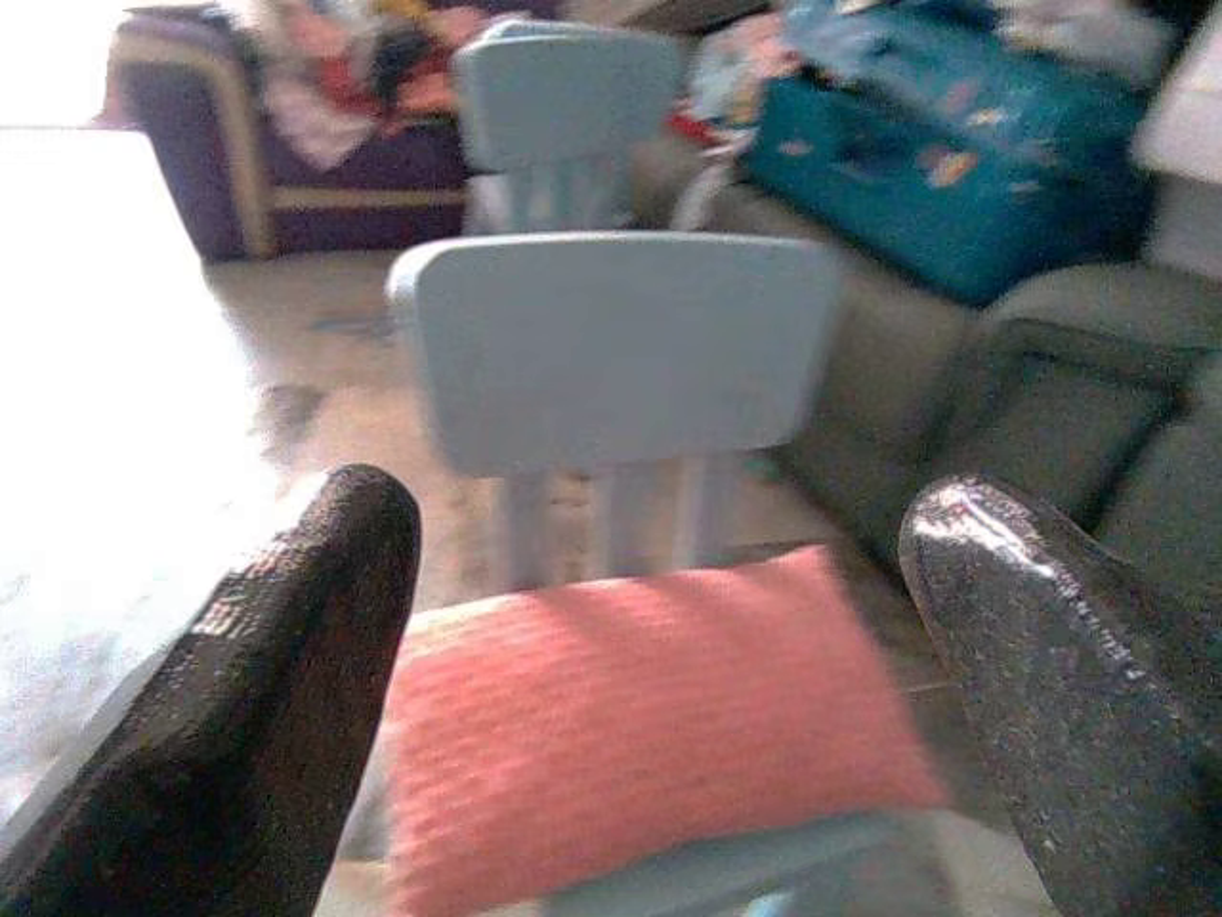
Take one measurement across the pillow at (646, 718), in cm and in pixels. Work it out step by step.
Physical size ≈ 41.5 cm
Opposite edges: (391, 780), (886, 660)
Size in the image = √((886 - 391)² + (780 - 660)²) = 509 px
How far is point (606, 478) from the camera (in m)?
0.688
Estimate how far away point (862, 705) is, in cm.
63.0
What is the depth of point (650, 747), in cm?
56.3
